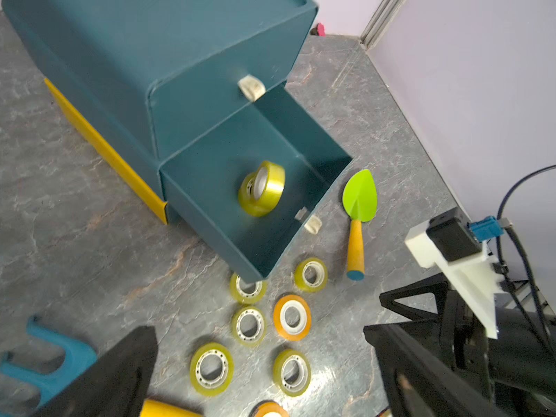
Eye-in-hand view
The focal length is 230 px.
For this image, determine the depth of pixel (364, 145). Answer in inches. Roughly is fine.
Approximately 21 inches.

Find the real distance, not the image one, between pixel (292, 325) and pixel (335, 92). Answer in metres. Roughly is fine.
About 0.48 metres apart.

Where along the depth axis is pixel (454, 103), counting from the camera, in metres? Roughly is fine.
About 0.60 metres.

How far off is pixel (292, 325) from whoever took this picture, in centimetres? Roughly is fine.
About 33 centimetres from the camera.

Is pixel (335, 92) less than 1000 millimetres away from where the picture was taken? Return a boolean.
True

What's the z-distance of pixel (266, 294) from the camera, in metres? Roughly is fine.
Pixel (266, 294) sits about 0.33 metres away.

